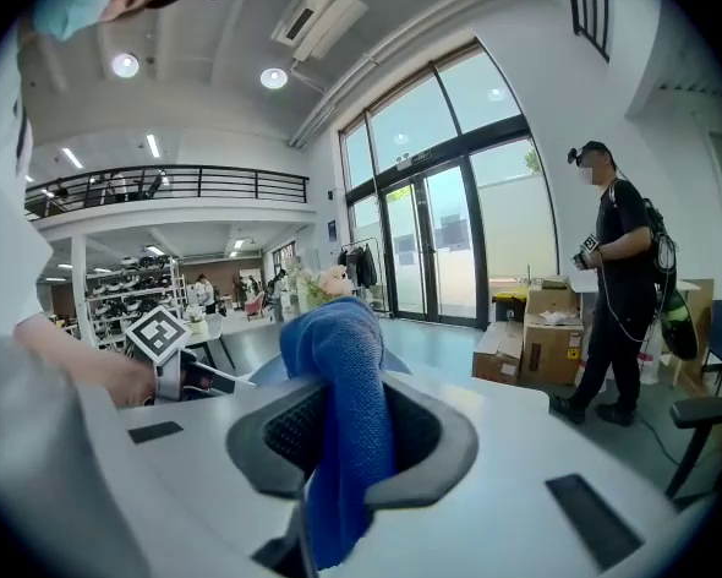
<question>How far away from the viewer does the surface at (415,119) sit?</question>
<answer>It's 2.35m away.</answer>
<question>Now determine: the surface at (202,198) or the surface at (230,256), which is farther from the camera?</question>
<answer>It's the surface at (230,256).</answer>
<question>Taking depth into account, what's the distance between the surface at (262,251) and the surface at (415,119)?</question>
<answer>Approximately 6.08m.</answer>
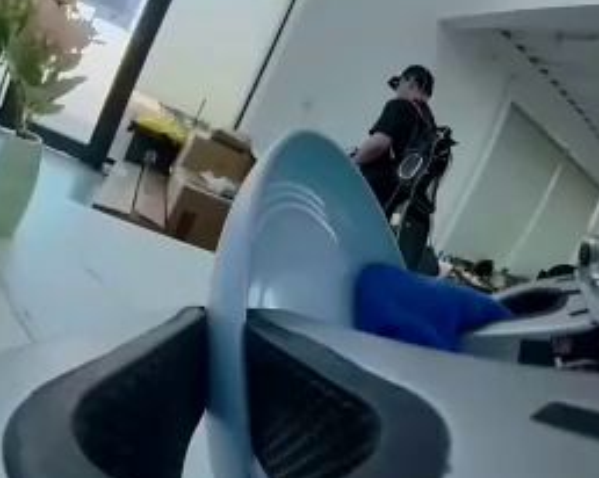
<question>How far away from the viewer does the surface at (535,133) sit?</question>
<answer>It's 3.52m away.</answer>
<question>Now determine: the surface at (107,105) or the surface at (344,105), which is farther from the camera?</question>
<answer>It's the surface at (344,105).</answer>
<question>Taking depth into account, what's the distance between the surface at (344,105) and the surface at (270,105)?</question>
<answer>Approximately 0.60m.</answer>
